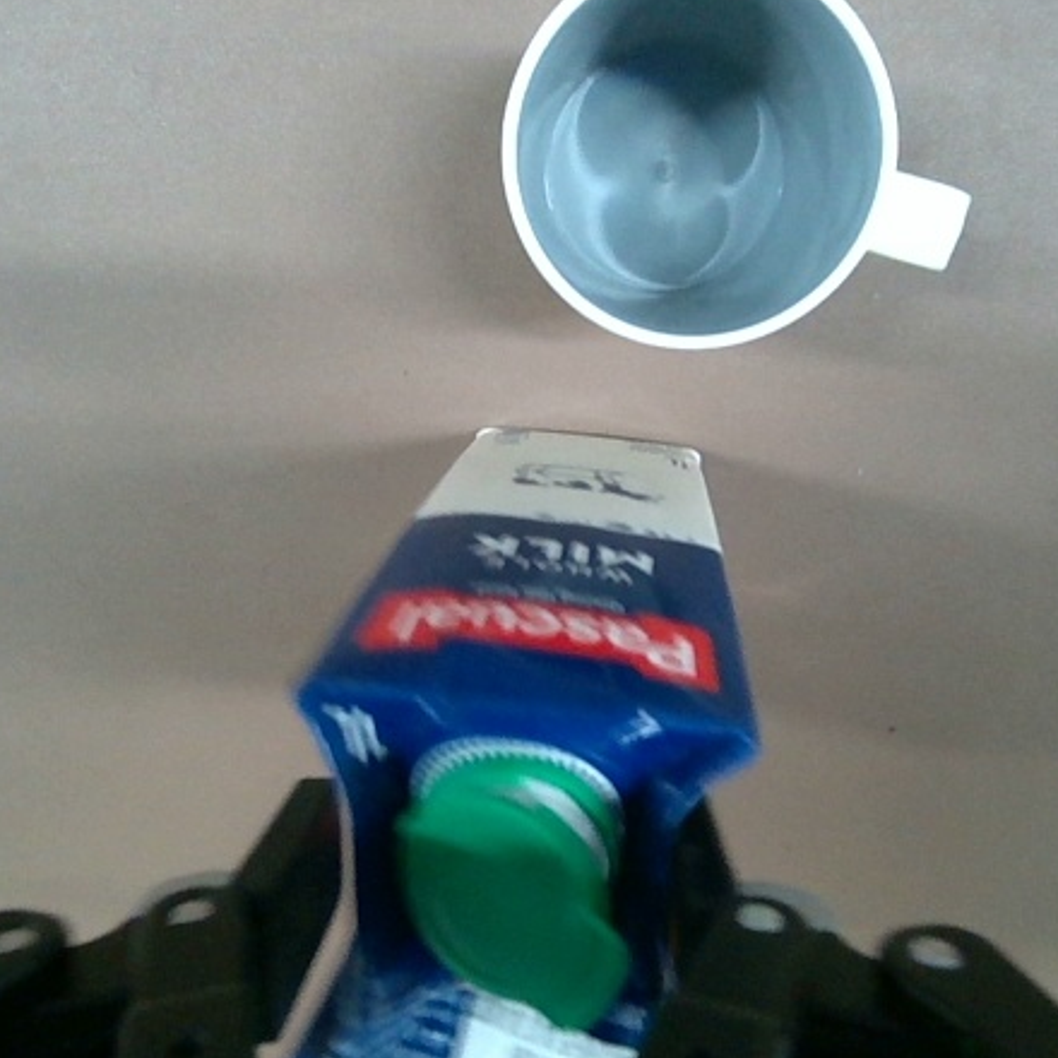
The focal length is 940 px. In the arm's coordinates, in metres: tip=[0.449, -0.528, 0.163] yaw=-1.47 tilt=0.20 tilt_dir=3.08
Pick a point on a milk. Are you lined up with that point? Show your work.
Milk: at (551, 621)
Going straight down, the gripper lands at: (499, 862)
Gap right in the image: about 0.011 m
Gap up in the image: about 0.050 m
Image right, in the arm's axes = (cos(yaw), sin(yaw)) = (cos(-1.47), sin(-1.47)) = (0.101, -0.995)
Image up, in the arm's axes = (-sin(yaw), cos(yaw)) = (0.995, 0.101)
Move = gap right * image right + gap up * image up = 0.011 * (0.101, -0.995) + 0.050 * (0.995, 0.101) = (0.051, -0.006) m
Goal = tip + move = (0.449, -0.528) + (0.051, -0.006) = (0.500, -0.534) m
Length of the move = sqrt(0.051^2 + (-0.006)^2) = 0.051 m
Lined up (within 0.02 m)? 0.051 >= 0.02, so no
